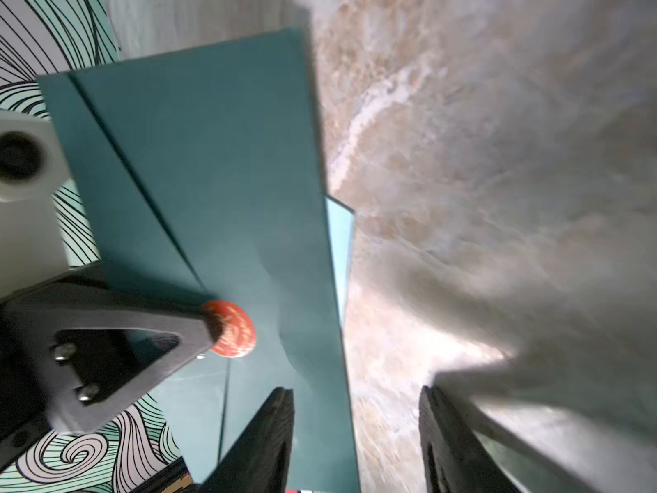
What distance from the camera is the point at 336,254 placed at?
0.116 meters

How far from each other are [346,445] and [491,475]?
0.109 meters

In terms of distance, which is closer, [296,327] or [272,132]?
[272,132]

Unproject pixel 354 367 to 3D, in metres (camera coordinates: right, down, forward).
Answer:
(0.013, 0.052, 0.127)

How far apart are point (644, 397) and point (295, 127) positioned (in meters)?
0.114

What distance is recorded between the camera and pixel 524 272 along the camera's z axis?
0.189 ft

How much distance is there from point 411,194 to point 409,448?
95 millimetres

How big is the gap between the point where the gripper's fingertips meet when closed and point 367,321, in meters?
0.027

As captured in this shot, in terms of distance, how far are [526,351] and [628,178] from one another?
0.129 ft

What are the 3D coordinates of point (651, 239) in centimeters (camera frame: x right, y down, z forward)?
(5.3, -0.1, 4.1)

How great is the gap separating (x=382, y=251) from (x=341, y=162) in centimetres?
3.3

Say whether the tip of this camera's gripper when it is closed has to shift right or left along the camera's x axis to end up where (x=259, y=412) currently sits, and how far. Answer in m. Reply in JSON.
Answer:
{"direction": "left", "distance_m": 0.028}

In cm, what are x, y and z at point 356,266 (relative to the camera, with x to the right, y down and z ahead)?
(1.1, 0.7, 10.6)

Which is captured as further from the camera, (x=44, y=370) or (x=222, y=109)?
(x=44, y=370)

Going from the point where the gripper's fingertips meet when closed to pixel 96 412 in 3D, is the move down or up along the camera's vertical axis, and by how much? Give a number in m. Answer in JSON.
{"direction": "down", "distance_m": 0.024}

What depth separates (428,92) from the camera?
6.6cm

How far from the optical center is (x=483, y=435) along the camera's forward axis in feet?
0.259

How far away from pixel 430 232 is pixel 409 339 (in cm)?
3.7

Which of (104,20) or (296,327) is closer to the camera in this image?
(296,327)

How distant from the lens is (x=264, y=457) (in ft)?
0.229

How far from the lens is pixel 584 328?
0.052 meters

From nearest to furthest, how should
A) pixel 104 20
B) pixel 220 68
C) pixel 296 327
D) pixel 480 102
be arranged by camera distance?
pixel 480 102 < pixel 220 68 < pixel 296 327 < pixel 104 20

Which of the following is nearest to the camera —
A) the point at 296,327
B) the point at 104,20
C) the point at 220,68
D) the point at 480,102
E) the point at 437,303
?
the point at 480,102

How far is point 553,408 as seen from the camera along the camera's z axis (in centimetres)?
6.1

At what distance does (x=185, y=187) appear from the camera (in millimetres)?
120

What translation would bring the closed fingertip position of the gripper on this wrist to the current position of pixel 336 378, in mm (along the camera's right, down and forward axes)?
(-4, 11, 41)

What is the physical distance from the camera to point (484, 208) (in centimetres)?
6.2
